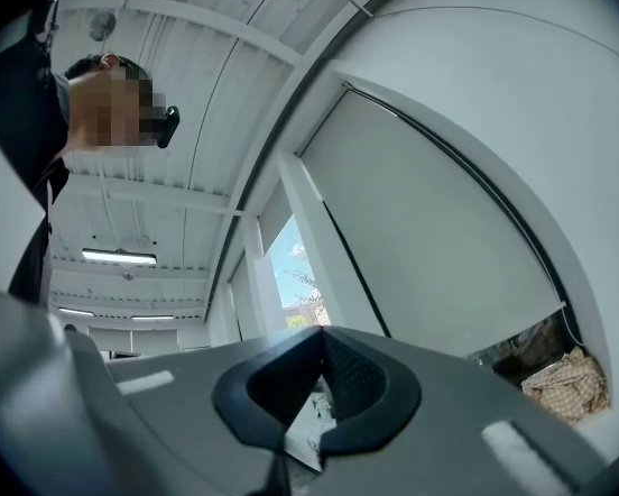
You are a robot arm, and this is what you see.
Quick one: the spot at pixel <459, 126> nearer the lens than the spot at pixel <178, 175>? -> yep
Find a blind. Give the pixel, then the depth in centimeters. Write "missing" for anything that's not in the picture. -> <433, 230>, 60.8 cm
